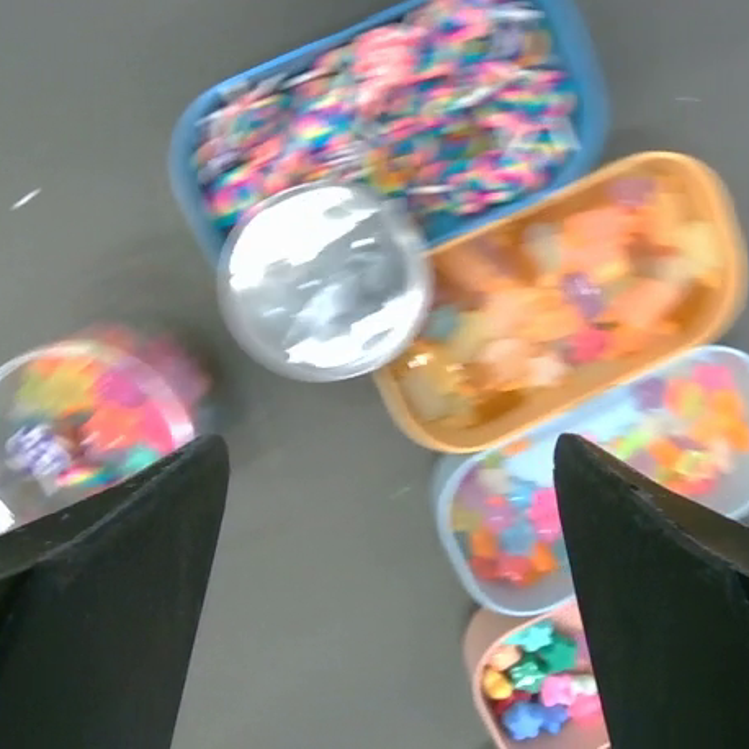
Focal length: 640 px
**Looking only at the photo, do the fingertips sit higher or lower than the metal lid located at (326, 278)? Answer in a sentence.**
In the photo, the fingertips appear lower than the metal lid located at (326, 278).

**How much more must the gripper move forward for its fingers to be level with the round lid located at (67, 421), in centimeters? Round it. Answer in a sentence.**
The forward offset of the round lid located at (67, 421) from the gripper's fingertips along the gripper's pointing direction is 8 centimeters.

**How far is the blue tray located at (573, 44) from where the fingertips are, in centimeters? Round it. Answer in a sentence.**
The distance from the fingertips to the blue tray located at (573, 44) is 23 centimeters.

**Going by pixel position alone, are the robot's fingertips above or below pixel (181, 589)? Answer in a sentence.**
The robot's fingertips appear above pixel (181, 589) in the image.

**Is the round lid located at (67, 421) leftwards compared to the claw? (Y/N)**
Y

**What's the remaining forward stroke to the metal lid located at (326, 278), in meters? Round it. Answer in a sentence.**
The fingertips would draw level with the metal lid located at (326, 278) after a forward move of 0.13 meters.

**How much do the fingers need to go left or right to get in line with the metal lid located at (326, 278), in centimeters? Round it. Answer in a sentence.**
To line the gripper up with the metal lid located at (326, 278), it needs to move 3 centimeters left.

